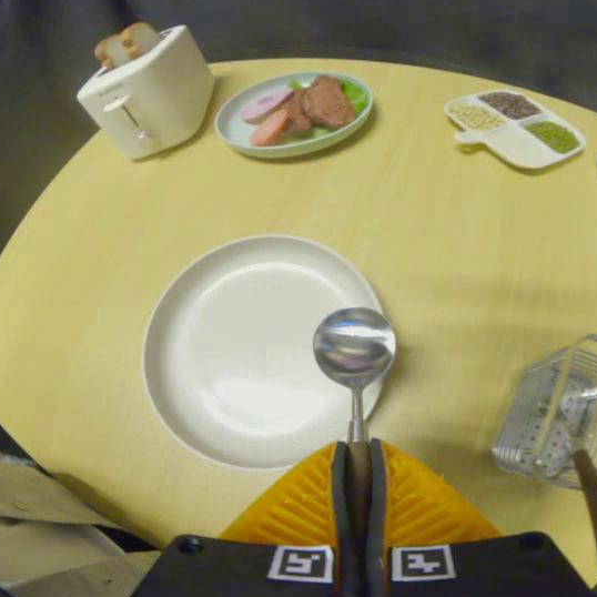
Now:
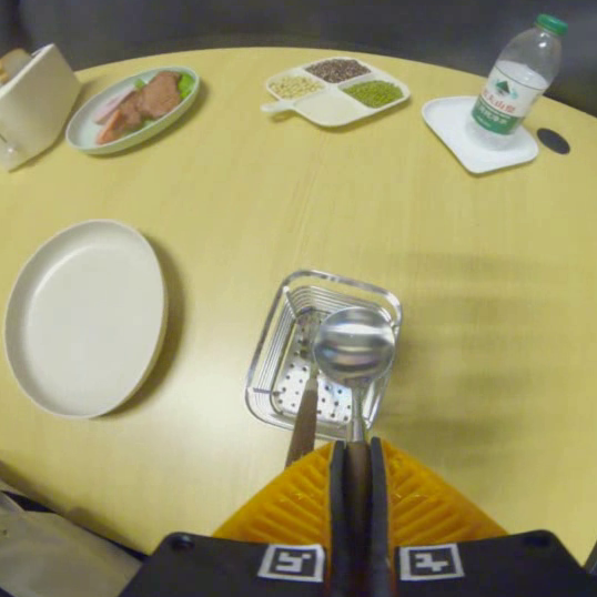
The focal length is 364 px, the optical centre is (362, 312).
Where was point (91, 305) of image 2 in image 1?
[268, 331]
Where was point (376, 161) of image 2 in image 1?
[571, 211]
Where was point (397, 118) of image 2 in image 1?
[579, 165]
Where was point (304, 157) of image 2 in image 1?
[504, 196]
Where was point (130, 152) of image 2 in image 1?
[300, 161]
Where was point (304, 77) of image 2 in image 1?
[482, 107]
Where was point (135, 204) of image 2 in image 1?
[318, 222]
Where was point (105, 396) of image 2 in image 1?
[285, 437]
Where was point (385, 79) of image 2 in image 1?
[558, 121]
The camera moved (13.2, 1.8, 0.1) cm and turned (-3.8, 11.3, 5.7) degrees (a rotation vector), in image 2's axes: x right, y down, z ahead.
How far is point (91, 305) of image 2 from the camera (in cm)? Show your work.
Match in image 1: (268, 331)
Lens distortion: too large to triangulate
Depth: about 29.5 cm
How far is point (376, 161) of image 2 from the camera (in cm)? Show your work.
Match in image 1: (571, 211)
Lens distortion: too large to triangulate
Depth: about 36.9 cm
